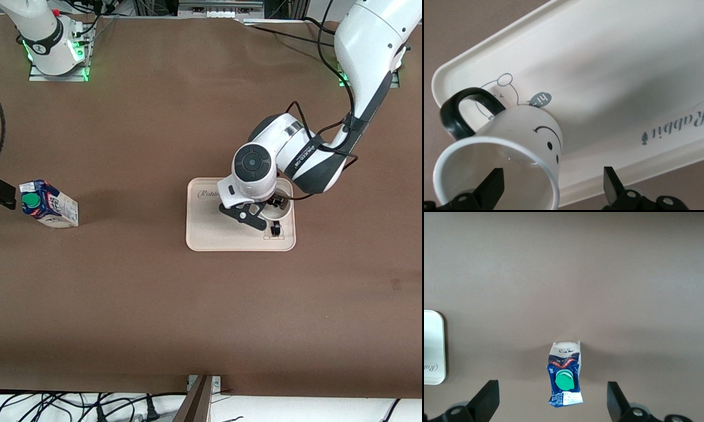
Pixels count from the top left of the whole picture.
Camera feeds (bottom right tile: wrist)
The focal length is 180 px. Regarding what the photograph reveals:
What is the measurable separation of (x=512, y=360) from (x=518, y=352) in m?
0.031

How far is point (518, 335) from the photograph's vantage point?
1.698 feet

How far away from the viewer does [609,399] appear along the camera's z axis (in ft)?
0.460

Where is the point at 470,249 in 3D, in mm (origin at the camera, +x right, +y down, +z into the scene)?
(-250, -180, 495)

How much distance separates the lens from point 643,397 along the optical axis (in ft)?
1.695

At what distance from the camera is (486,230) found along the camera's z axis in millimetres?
486

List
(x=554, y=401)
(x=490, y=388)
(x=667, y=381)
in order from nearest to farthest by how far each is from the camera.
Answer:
1. (x=490, y=388)
2. (x=554, y=401)
3. (x=667, y=381)

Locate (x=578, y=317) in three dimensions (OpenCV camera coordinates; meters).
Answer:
(0.040, 0.000, 0.500)

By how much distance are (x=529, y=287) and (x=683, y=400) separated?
21.04 inches

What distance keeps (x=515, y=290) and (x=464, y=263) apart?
15.7cm

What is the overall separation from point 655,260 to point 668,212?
119mm

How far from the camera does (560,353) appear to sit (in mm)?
419

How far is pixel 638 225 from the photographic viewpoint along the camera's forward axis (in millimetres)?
460

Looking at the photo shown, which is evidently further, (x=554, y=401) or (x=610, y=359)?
(x=610, y=359)

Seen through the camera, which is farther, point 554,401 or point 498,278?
point 498,278

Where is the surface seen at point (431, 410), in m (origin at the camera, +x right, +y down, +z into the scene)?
(-0.407, 0.287, 0.565)

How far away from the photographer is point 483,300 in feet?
1.677

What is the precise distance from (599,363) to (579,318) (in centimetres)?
13.8

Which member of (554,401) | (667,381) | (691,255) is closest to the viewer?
(554,401)

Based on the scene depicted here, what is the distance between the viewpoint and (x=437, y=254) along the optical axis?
50.3cm

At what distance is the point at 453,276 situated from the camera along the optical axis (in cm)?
50.8

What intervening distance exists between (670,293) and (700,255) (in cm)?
11.7

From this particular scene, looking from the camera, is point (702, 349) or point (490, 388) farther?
point (702, 349)
